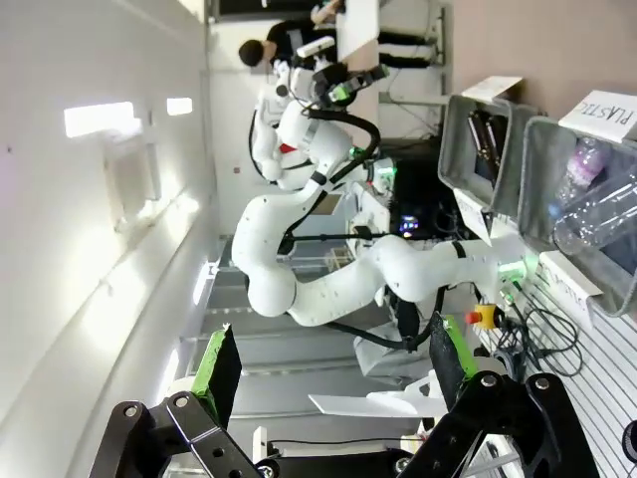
Estimate the true distance between the spot at pixel (57, 177) and the spot at pixel (343, 438). Report lengths in feet. Number only.

10.8

depth check: the spot at pixel (343, 438) vs the spot at pixel (48, 178), which is farther

spot at pixel (343, 438)

Let me know the depth of the spot at pixel (57, 177). Report lengths in feet. Number only.

5.5

How far is the spot at pixel (48, 178) to the spot at pixel (605, 119)? Report lengths in feet. Number only.

7.4

Please report the distance between the lens and the spot at pixel (108, 307). Report lengths in feet. Number only.

7.3

Give me the range from the camera to the spot at pixel (605, 119). Report lengths in feet. Number only.

1.1

Give the depth of the spot at pixel (59, 348) relative to the camera. Report lengths in feet. Number only.

5.2

